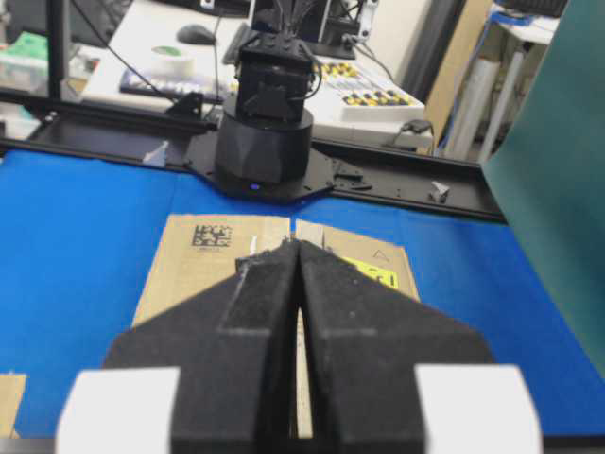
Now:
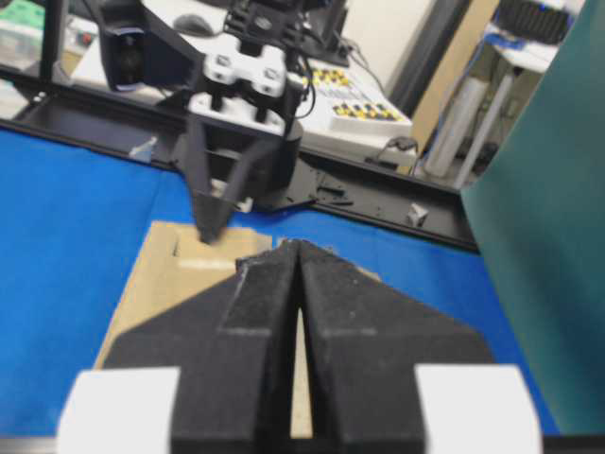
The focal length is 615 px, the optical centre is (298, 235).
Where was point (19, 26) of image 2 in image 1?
[29, 60]
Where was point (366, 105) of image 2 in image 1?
[376, 93]
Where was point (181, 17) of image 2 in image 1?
[183, 29]
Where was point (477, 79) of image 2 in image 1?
[487, 60]
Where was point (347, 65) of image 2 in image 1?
[353, 57]
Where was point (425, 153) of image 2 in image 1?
[443, 141]
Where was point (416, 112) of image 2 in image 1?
[429, 100]
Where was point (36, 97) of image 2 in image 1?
[47, 117]
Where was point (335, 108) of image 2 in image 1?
[344, 98]
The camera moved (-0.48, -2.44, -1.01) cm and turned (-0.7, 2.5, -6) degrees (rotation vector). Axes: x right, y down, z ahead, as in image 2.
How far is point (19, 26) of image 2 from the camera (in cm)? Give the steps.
Match in image 1: (29, 60)
Lens distortion: small
With the camera's turn undone = (29, 60) rotated by (0.7, -2.5, 6) degrees = (16, 19)
Disparity in y = 19 - 26 = -7 px, too small to triangulate
Depth by eye ≈ 241.8 cm
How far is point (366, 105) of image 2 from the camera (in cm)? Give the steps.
Match in image 1: (376, 93)
Lens distortion: small
With the camera's turn undone = (376, 93) rotated by (0.7, -2.5, 6) degrees = (364, 93)
Disparity in y = 93 - 105 = -12 px
Pixels from centre = 93 - 235 = -142 px
Depth = (focal length · move down - pixels from centre · move ahead) / disparity = (615 · (-2.44) - (-142) · (-1.01)) / (-12) = (-1500.6 - 143.42) / (-12) = -1644.02 / (-12) = 137.0 cm
